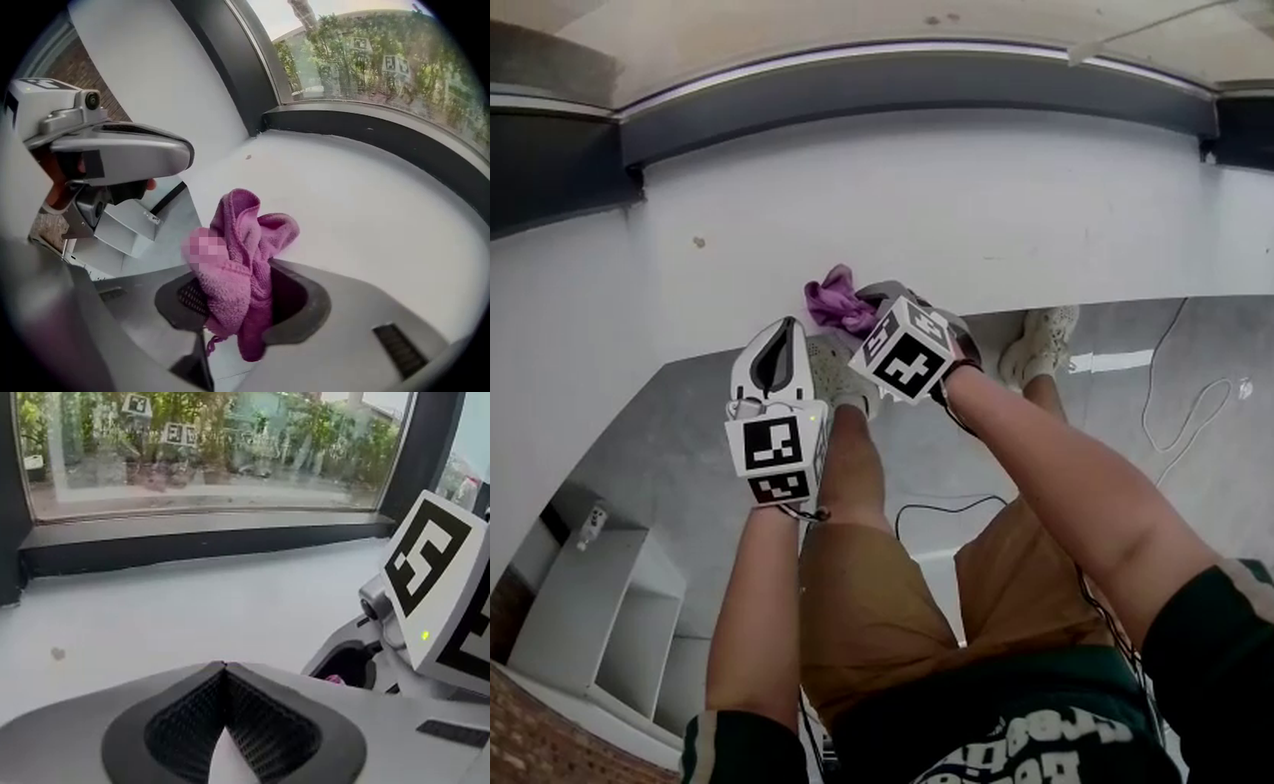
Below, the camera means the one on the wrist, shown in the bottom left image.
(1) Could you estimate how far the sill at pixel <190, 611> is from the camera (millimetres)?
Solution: 271 millimetres.
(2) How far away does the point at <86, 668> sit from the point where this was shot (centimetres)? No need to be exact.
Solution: 18 centimetres.
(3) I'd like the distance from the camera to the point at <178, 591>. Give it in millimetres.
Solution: 291 millimetres.
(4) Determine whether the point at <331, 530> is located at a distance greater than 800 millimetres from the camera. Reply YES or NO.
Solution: NO.
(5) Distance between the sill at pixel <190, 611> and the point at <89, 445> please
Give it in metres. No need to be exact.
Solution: 0.29 metres.
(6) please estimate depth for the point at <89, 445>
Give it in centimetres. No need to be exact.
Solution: 23 centimetres.
